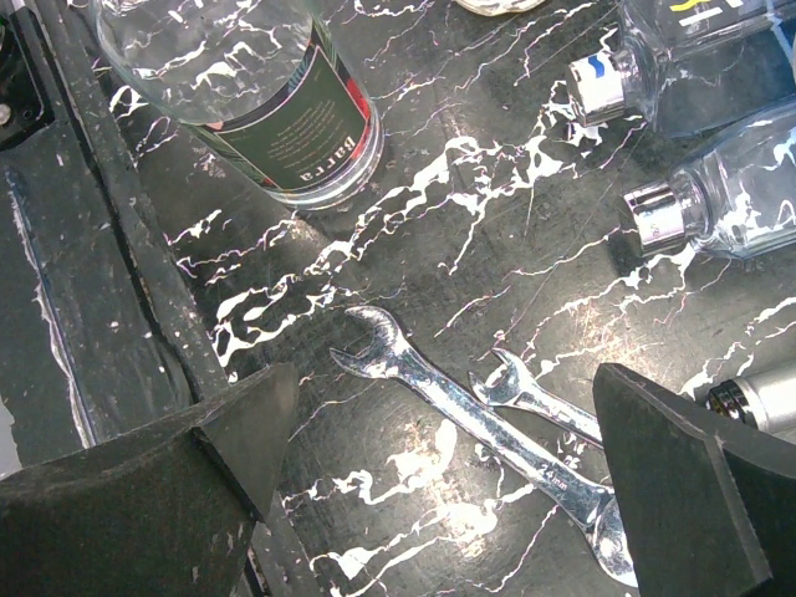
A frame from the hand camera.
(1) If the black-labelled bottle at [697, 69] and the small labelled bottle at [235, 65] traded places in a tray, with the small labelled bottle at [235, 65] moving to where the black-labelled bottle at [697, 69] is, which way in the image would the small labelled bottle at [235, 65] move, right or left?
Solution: Right.
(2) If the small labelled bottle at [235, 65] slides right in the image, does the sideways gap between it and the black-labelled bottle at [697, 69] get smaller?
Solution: Yes.
